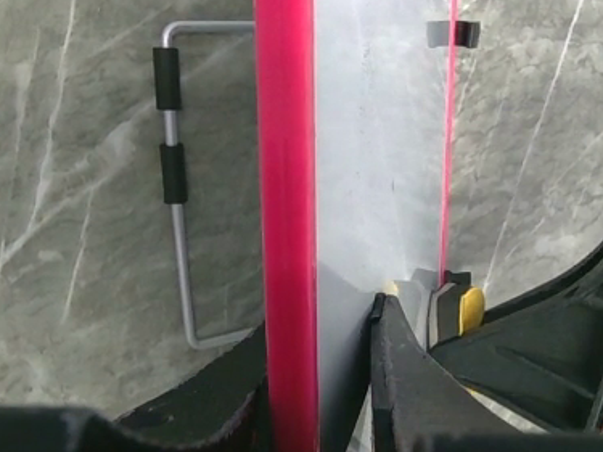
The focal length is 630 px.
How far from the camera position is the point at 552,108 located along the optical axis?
0.415 meters

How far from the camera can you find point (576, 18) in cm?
40.9

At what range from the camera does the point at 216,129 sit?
0.973ft

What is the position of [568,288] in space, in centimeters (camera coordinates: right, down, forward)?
(11.5, 2.7, 26.0)

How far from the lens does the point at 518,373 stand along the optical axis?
275mm

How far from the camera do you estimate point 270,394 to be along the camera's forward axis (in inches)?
3.43

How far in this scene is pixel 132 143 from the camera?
0.279 meters

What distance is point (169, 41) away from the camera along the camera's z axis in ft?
0.909

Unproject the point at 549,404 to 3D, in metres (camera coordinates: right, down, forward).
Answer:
(0.110, 0.079, 0.269)

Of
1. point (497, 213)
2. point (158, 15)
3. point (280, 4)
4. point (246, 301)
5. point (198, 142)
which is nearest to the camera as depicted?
point (280, 4)

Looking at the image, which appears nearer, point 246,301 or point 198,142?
point 198,142

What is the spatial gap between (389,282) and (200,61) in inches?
6.48

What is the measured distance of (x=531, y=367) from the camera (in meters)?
0.270

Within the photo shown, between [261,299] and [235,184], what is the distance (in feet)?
0.207

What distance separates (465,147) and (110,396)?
24.2cm

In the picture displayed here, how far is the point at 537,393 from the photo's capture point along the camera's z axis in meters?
0.271

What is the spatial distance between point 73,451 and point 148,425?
3.7 centimetres

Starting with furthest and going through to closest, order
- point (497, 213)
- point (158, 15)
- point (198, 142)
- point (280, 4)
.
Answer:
point (497, 213) → point (198, 142) → point (158, 15) → point (280, 4)

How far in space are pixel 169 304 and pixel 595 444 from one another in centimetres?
28.3

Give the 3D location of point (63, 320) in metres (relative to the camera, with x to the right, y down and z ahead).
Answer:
(-0.101, 0.041, 0.281)

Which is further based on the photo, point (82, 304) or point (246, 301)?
point (246, 301)

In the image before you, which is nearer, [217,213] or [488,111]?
[217,213]
